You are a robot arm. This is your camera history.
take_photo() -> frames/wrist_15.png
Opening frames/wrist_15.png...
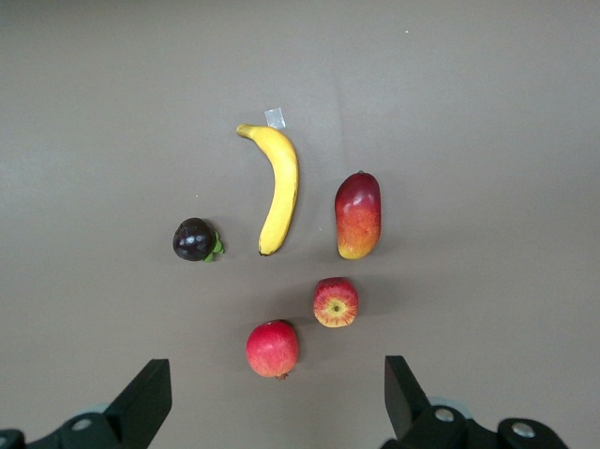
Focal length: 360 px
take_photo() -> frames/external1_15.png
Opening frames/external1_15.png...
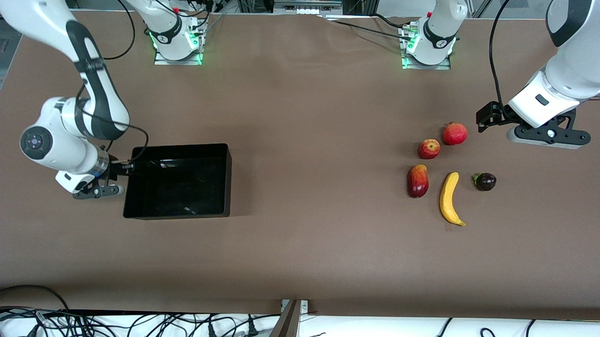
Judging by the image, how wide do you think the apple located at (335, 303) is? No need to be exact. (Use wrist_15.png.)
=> I'd say 6 centimeters.
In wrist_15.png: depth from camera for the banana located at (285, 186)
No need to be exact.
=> Somewhere near 50 centimeters.
